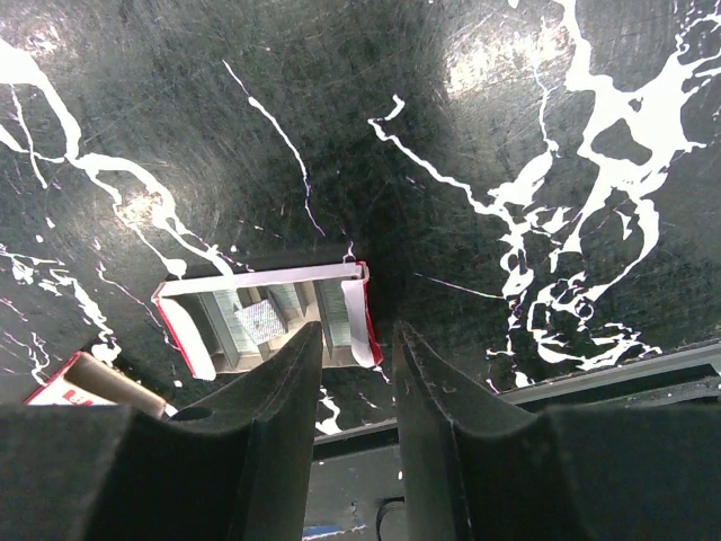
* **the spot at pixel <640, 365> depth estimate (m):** 0.17
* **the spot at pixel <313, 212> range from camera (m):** 0.13
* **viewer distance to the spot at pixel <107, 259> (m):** 0.14
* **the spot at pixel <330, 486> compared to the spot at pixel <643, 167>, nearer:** spot at pixel <643, 167>
